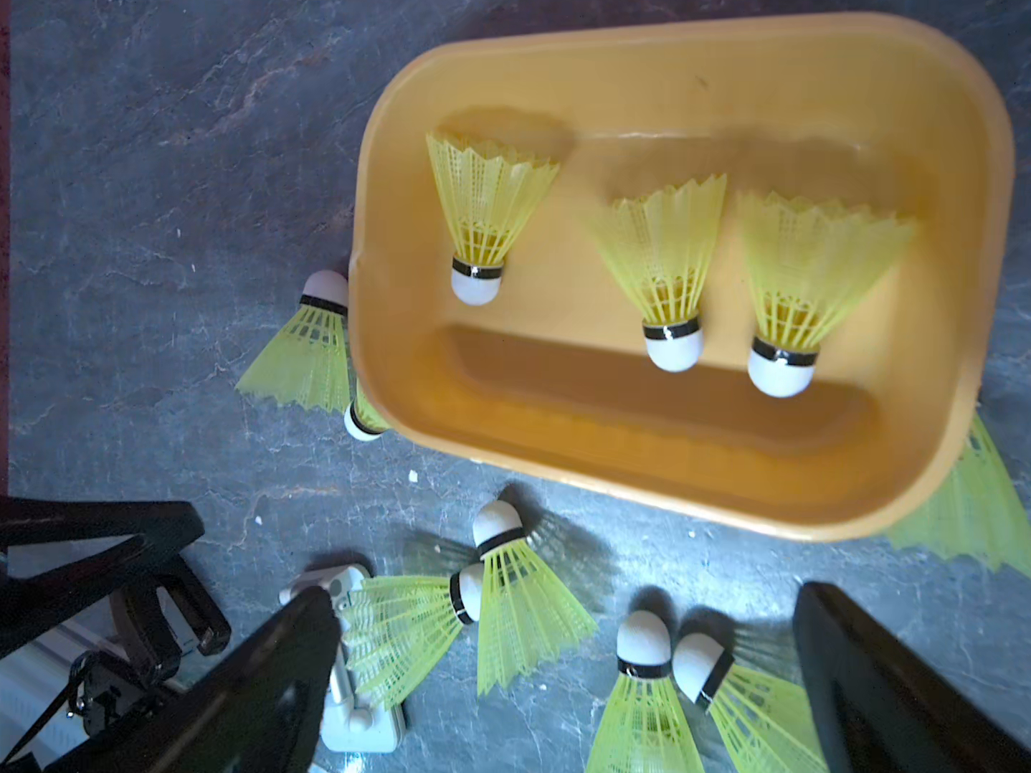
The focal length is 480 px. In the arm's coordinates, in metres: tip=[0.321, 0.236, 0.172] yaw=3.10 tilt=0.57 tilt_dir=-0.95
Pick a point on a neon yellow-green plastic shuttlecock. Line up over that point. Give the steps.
Neon yellow-green plastic shuttlecock: pixel (536, 621)
Going straight down, the gripper lands at: (669, 461)
Error right in the image ~ -0.061 m
Error up in the image ~ -0.077 m
Image right, in the arm's axes = (cos(yaw), sin(yaw)) = (cos(3.10), sin(3.10)) = (-0.999, 0.042)
Image up, in the arm's axes = (-sin(yaw), cos(yaw)) = (-0.042, -0.999)
Move = error right * image right + error up * image up = -0.061 * (-0.999, 0.042) + (-0.077) * (-0.042, -0.999) = (0.064, 0.074) m
New position = tip + move = (0.321, 0.236) + (0.064, 0.074) = (0.385, 0.310) m
Distance to move = sqrt(0.064**2 + 0.074**2) = 0.098 m
Lined up already (within 0.02 m)? 0.098 >= 0.02, so no
